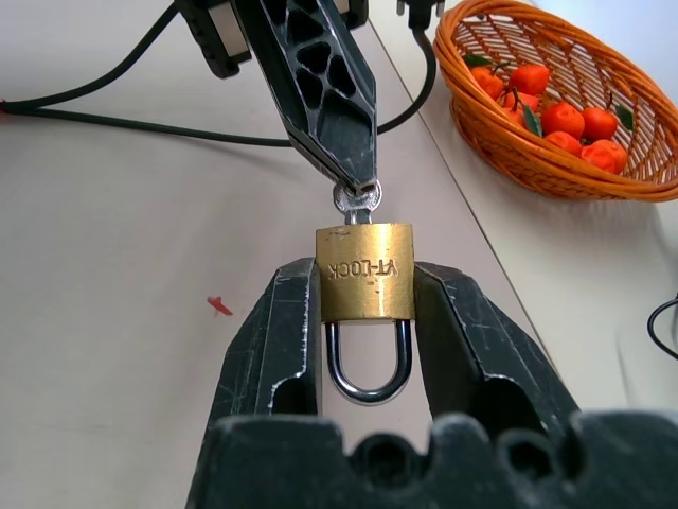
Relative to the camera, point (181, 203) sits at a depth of 259 mm.
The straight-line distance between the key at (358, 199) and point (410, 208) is 227 mm.
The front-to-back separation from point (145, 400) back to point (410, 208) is 138 mm.
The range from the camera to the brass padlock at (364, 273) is 102 mm.
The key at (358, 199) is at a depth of 112 mm.
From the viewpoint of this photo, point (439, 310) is 83 mm away.
